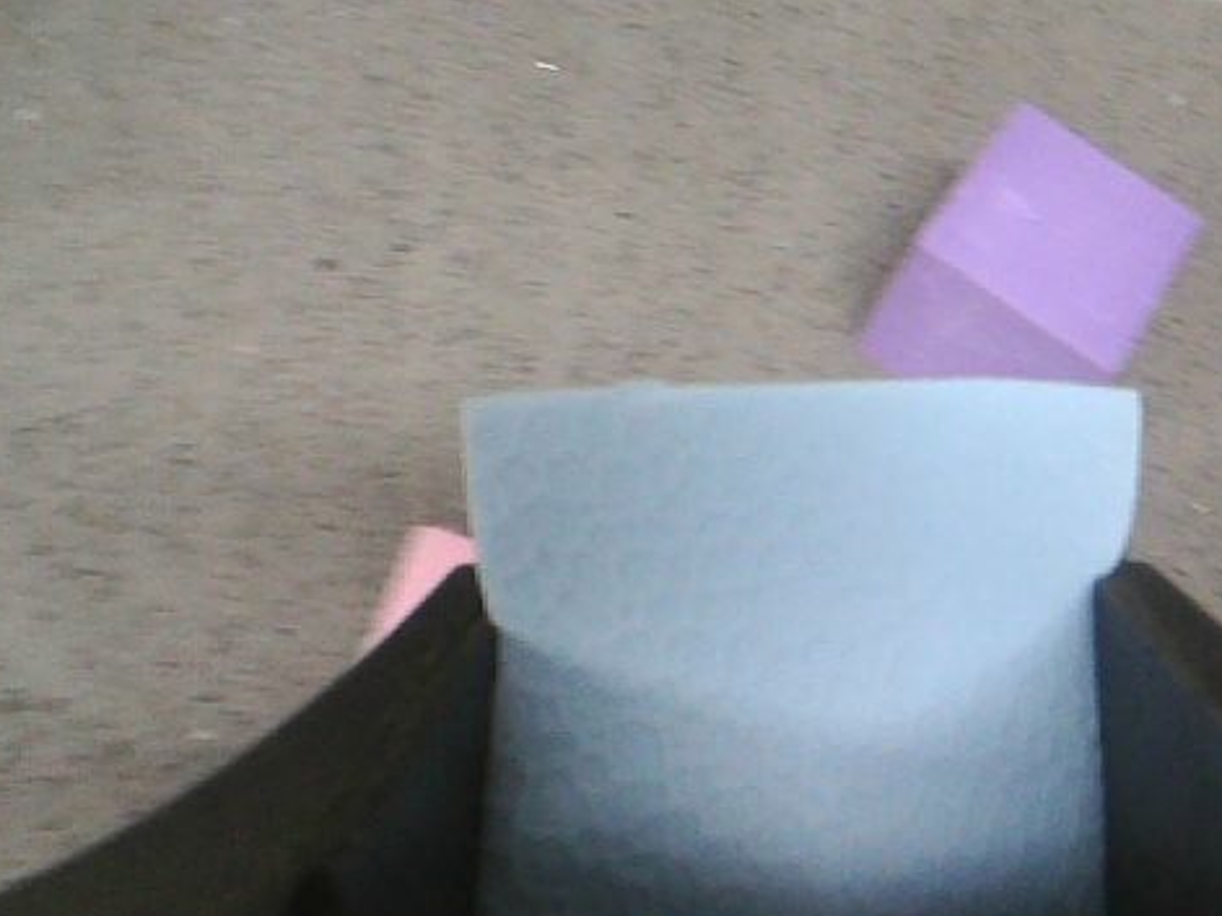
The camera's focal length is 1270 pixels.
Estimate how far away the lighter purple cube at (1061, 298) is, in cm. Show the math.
True size ≈ 5.9 cm
Edge pixels: (930, 219), (1134, 342)
Size in the image = √((1134 − 930)² + (342 − 219)²) = 238 px
Distance from the camera = focal length × true size ÷ size in the image = 1270 × 5.9 ÷ 238 = 31.5 cm
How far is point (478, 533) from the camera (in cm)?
10.3
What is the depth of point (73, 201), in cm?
32.6
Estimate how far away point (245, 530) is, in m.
0.300
